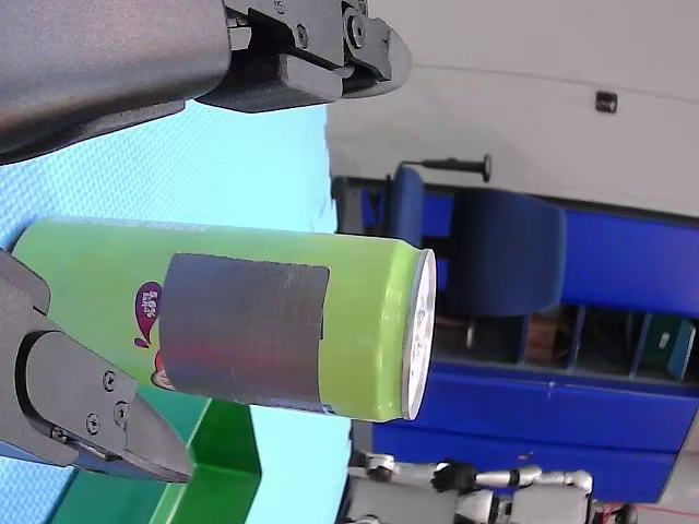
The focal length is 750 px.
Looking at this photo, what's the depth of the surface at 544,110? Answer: about 7 feet
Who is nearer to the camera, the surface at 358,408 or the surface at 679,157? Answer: the surface at 358,408
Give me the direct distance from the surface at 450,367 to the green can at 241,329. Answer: about 9 feet
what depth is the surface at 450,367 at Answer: about 10 feet
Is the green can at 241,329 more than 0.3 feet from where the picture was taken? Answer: yes
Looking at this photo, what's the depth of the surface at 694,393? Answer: about 9 feet
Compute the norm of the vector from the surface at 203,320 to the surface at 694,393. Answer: about 10 feet
